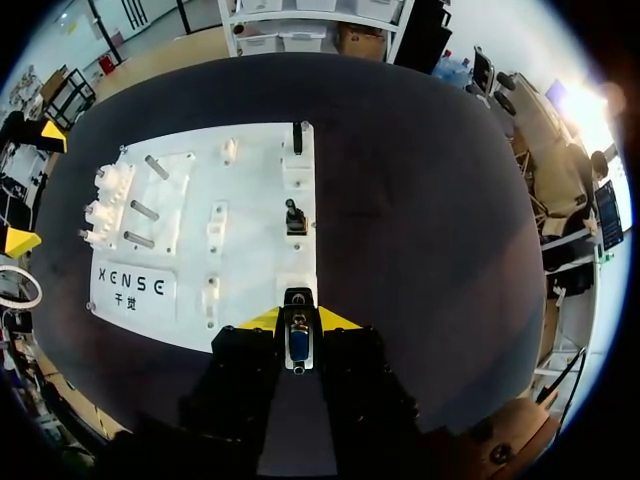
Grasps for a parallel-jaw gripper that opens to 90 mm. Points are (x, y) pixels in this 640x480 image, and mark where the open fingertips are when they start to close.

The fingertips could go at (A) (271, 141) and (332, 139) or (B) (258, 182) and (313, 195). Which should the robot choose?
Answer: A

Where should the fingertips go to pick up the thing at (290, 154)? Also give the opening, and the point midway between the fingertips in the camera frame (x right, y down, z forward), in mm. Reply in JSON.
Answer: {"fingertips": [[267, 153], [337, 152]], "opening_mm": 67, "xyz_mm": [-5, -78, 192]}

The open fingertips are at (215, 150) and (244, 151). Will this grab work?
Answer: Yes

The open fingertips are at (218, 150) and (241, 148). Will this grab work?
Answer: Yes

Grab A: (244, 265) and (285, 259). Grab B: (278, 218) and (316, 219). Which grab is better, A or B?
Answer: B

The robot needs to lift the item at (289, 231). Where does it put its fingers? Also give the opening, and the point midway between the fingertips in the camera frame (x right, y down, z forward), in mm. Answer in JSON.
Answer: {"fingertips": [[274, 224], [320, 223]], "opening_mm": 40, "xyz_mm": [-9, -9, 184]}

